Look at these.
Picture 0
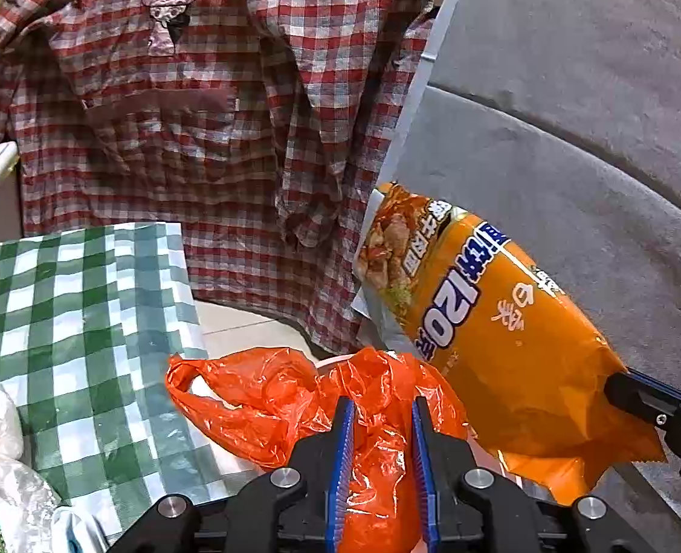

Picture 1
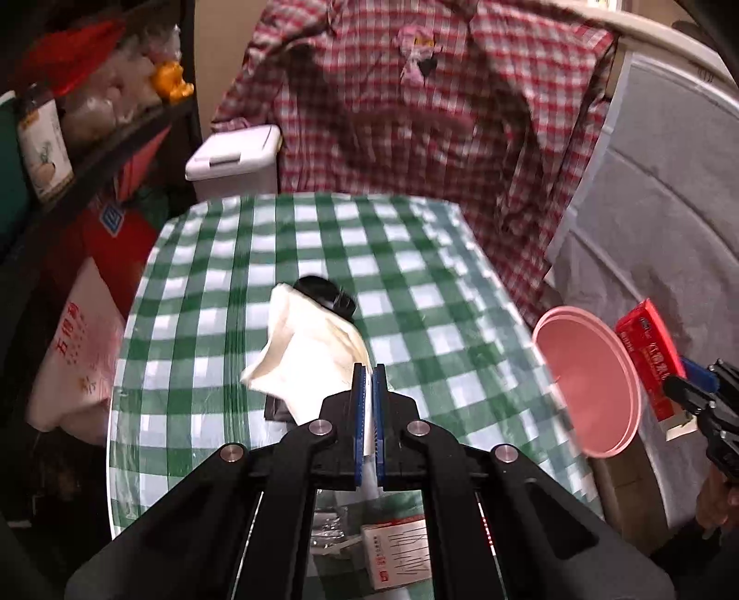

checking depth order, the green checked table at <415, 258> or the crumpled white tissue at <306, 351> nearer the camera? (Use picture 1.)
the crumpled white tissue
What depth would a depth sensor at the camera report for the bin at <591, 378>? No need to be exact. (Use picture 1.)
396 millimetres
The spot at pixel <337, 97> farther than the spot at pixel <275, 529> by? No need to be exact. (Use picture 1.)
500 millimetres
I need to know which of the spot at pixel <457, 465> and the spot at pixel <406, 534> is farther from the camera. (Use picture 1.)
the spot at pixel <406, 534>
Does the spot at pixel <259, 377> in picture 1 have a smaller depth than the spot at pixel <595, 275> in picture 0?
yes
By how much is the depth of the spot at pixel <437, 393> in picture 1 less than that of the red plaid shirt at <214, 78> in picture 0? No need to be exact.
255 millimetres
